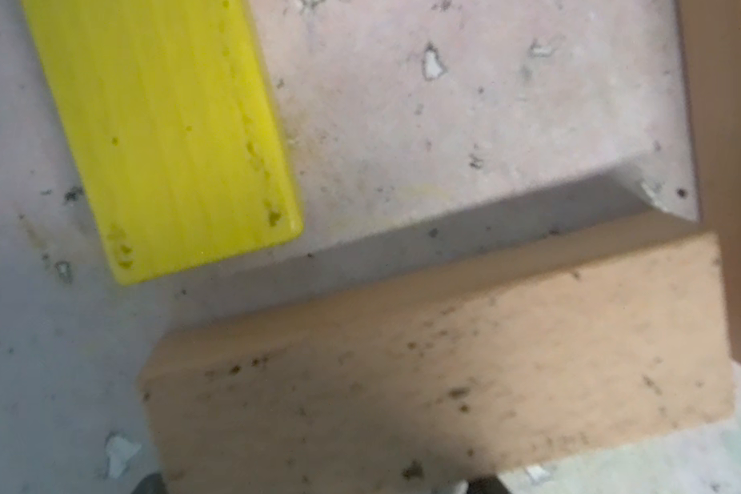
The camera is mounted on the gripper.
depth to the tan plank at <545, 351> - 80 mm
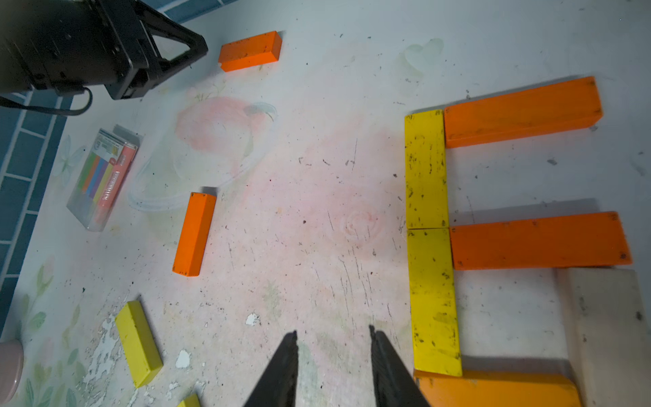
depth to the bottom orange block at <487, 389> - 141 mm
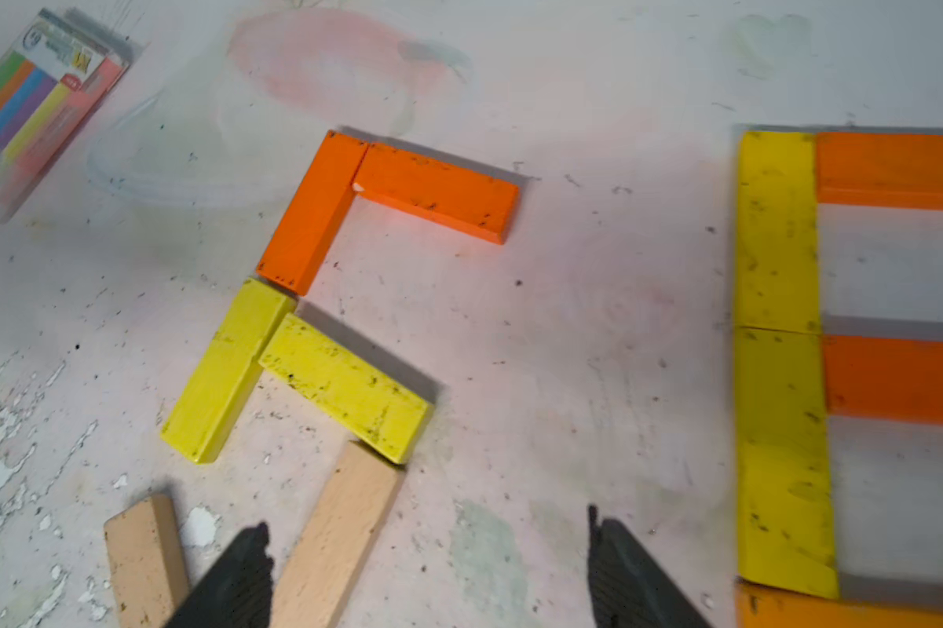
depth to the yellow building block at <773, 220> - 237 mm
